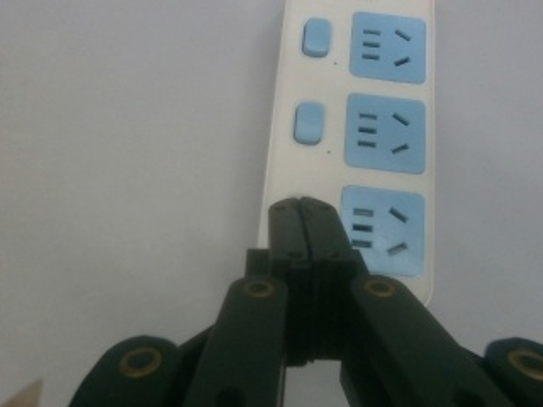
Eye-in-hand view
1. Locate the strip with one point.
x=348, y=102
